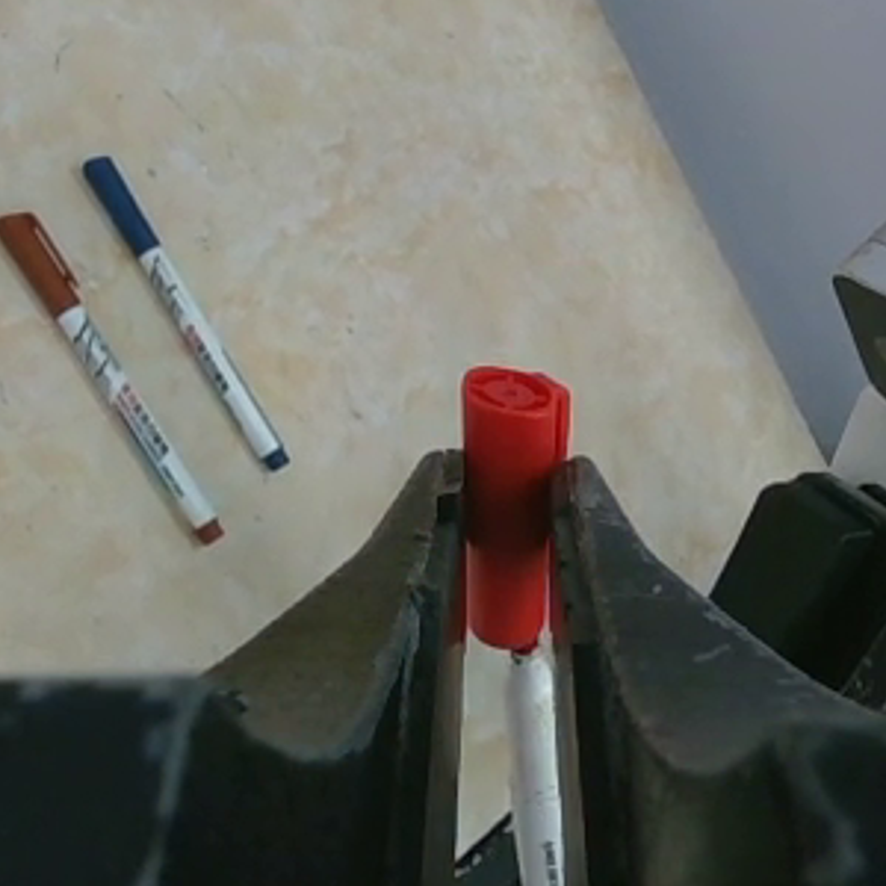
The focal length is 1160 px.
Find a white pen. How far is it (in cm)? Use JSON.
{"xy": [107, 181], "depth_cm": 44.9}
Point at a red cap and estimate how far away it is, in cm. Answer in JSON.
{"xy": [512, 409], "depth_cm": 13.4}
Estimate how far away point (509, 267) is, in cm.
61.7
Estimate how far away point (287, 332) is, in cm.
49.6
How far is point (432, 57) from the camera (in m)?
0.64
